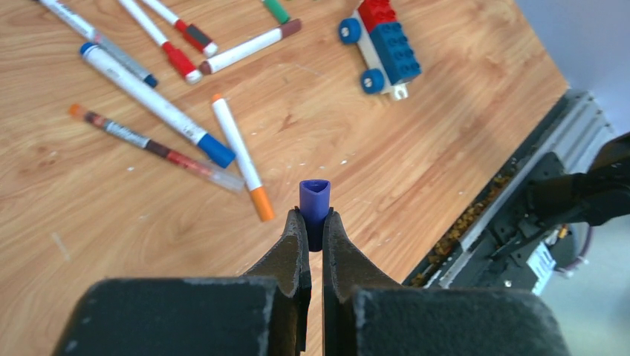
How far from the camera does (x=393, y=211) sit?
349 mm

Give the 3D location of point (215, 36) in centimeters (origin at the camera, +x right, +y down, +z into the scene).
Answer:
(-10.1, -14.0, 30.8)

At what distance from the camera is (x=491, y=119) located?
0.454 metres

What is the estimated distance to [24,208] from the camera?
22.1cm

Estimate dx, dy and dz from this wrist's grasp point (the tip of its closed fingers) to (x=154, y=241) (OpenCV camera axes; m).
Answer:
(-0.129, 0.030, 0.100)

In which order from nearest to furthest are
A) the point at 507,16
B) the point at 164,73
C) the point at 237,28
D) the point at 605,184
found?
the point at 164,73
the point at 237,28
the point at 605,184
the point at 507,16

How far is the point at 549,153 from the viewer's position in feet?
1.598

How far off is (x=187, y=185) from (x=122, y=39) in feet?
0.452

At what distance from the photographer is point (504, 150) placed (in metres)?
0.451

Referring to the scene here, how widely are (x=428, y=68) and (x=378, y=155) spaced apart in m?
0.158

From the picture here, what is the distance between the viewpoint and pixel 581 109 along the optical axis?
0.569 metres

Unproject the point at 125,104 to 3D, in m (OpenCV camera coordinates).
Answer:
(-0.161, -0.063, 0.263)

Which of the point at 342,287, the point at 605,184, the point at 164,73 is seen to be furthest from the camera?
the point at 605,184

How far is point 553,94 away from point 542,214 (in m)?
0.246

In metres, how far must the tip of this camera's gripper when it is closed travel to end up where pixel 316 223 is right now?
0.021

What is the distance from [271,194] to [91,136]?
0.150 meters

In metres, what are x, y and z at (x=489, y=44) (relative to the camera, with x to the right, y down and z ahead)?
(0.262, -0.211, 0.493)

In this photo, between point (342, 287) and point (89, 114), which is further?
point (89, 114)

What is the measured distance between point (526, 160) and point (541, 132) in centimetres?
7.7

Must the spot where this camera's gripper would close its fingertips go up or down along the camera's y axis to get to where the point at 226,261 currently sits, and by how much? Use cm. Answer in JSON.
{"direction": "down", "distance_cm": 5.0}

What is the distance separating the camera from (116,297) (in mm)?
33

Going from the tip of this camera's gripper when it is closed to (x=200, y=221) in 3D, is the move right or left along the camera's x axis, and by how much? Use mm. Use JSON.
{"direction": "left", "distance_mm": 99}

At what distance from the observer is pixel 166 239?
254 mm

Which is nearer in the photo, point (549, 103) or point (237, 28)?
point (237, 28)

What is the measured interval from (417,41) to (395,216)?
0.797ft

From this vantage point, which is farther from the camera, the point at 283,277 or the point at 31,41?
the point at 31,41

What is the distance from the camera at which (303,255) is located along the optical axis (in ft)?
0.311
